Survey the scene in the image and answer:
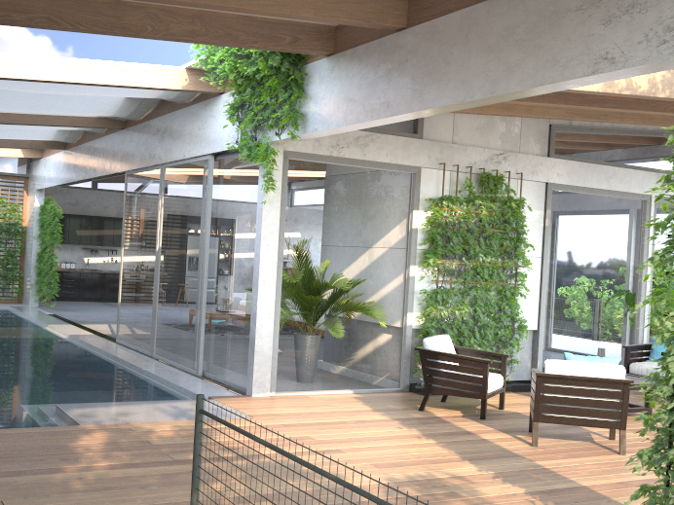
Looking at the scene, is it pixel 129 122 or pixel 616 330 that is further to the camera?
pixel 129 122

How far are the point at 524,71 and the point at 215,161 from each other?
563 cm

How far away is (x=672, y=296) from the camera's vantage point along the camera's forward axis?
4.70 m

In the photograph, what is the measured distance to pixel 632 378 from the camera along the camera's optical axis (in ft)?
31.0

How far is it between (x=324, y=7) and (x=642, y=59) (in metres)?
2.63

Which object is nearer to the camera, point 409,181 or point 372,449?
point 372,449

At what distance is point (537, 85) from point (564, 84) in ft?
0.64

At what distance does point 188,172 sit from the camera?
11225 millimetres

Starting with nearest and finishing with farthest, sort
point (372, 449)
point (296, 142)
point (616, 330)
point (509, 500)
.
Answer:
point (509, 500) → point (372, 449) → point (296, 142) → point (616, 330)

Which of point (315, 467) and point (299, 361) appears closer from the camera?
point (315, 467)

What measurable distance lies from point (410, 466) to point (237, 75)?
16.5 feet

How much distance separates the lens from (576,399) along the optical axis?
7410mm

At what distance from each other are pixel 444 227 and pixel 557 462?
3.87 metres

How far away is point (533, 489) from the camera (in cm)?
600

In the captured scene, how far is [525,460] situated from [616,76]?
321 centimetres

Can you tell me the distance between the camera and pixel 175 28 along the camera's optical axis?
23.8ft

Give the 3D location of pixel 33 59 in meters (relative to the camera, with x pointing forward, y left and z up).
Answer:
(9.20, 3.24, 2.06)

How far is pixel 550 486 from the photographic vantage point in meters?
6.13

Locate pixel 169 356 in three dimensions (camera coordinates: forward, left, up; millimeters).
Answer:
(11484, 2230, -1391)

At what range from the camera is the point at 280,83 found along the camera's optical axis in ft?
27.7

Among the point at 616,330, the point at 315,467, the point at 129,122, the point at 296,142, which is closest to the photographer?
the point at 315,467

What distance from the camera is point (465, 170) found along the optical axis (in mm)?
10496

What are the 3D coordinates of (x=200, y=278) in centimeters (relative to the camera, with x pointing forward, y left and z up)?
(1067, 170, -33)
